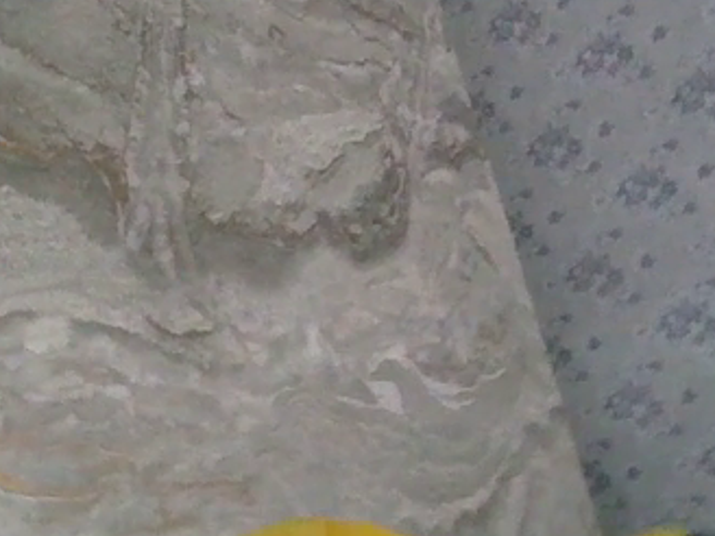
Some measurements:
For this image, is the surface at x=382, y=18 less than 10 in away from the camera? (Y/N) N
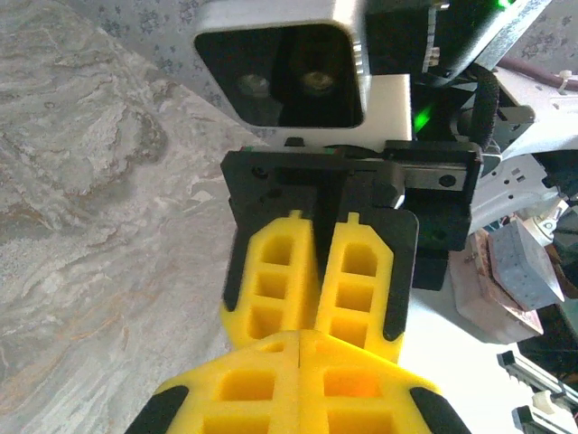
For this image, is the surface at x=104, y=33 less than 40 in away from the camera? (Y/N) Y
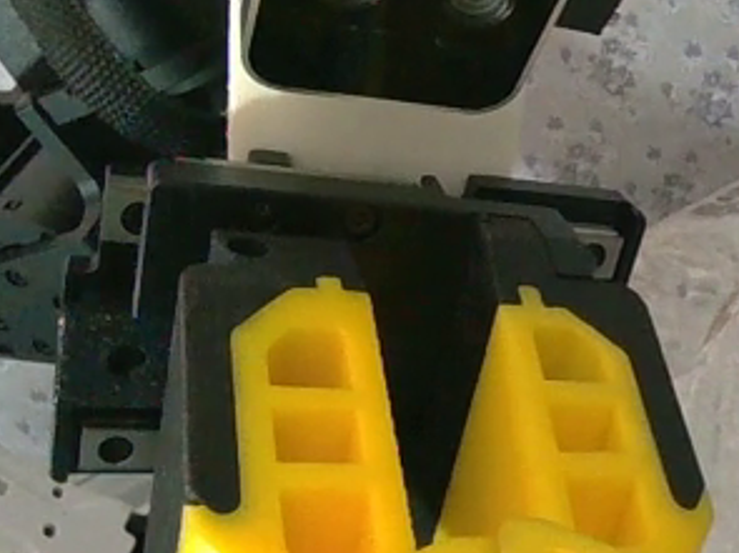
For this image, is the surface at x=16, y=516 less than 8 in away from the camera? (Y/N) N
